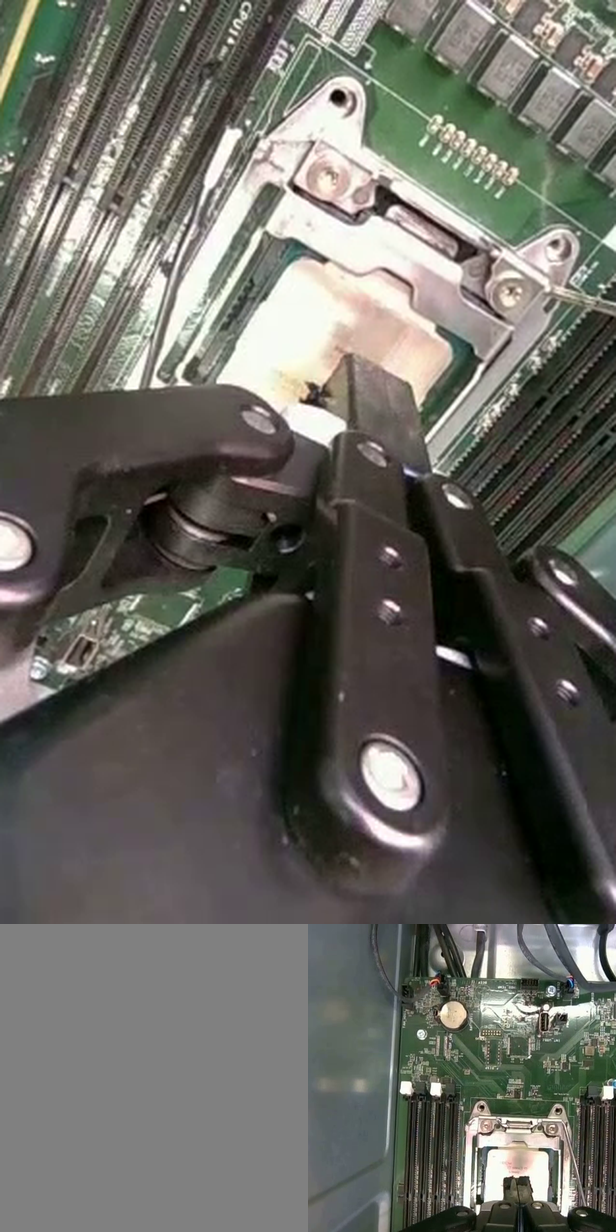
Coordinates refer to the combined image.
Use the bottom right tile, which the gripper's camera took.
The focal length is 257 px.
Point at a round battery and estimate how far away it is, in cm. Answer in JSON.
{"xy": [453, 1016], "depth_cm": 18.4}
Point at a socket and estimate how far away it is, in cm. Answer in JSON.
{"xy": [515, 1125], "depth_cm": 18.0}
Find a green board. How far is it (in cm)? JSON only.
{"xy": [508, 1059], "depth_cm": 18.8}
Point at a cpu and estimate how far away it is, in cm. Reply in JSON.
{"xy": [518, 1164], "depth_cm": 17.7}
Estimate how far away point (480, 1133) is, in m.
0.179
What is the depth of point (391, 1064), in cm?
18.3
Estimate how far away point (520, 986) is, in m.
0.186
